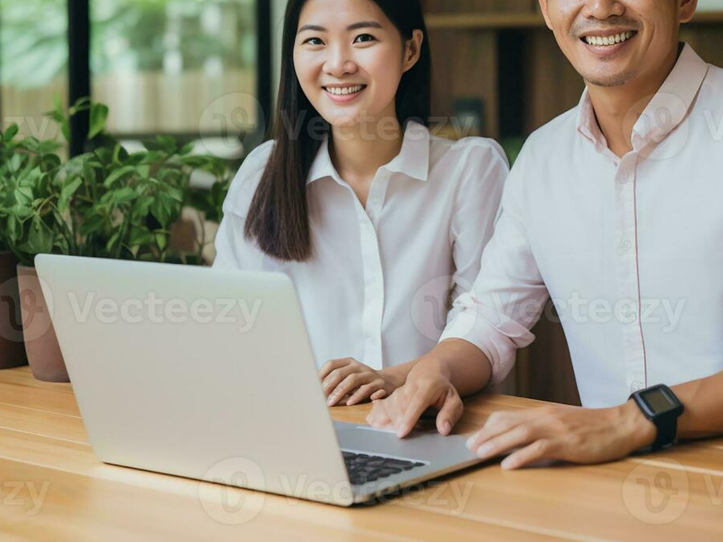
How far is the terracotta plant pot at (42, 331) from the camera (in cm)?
169.1
